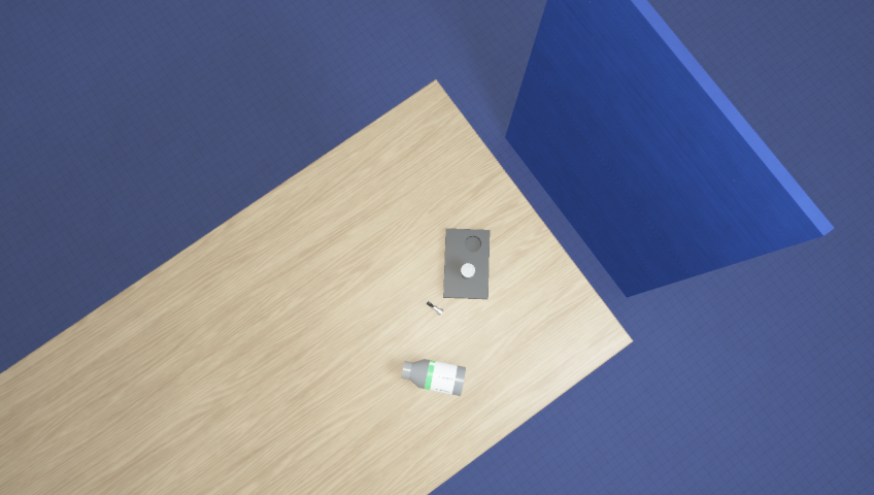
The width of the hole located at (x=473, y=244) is 0.03 meters.
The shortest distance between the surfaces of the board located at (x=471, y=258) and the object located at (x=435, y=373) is 0.11 meters.
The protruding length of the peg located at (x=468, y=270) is 0.04 meters.
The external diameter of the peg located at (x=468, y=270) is 0.02 meters.
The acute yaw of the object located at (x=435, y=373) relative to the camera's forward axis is 78°.
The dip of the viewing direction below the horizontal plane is 81°.
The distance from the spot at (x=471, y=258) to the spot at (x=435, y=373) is 0.21 meters.
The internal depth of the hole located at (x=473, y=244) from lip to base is 0.01 meters.
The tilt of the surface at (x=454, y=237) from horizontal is 0°.
